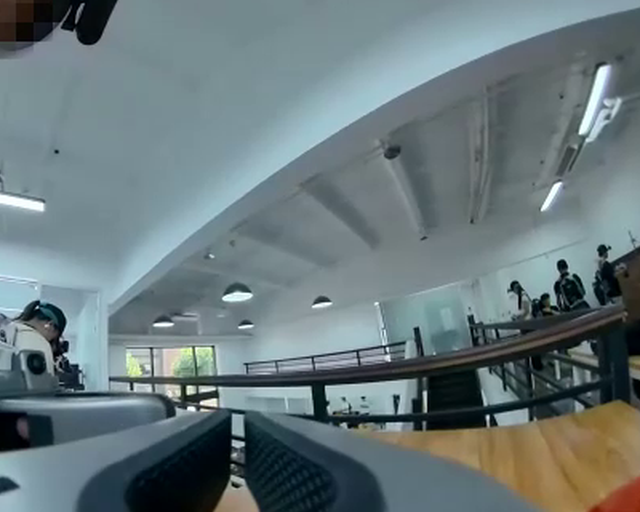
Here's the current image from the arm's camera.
(1) What distance separates pixel x=364, y=220 from the camera? In metres, please. Number only.
Solution: 5.15
(2) What's the depth to pixel x=376, y=132? In metres, please. Number only.
Solution: 1.32
(3) What's the camera depth reading for pixel x=309, y=194? In metres, please. Number only.
Solution: 3.95
(4) is pixel x=93, y=276 nearer to camera compared to pixel x=144, y=127
Return a boolean.
Solution: false
(5) Please report the distance between the lens and pixel x=45, y=288. In metres, please. Number only.
Solution: 1.86
(6) Looking at this photo, what's the depth of pixel x=31, y=231? In metres, please. Number only.
Solution: 1.89
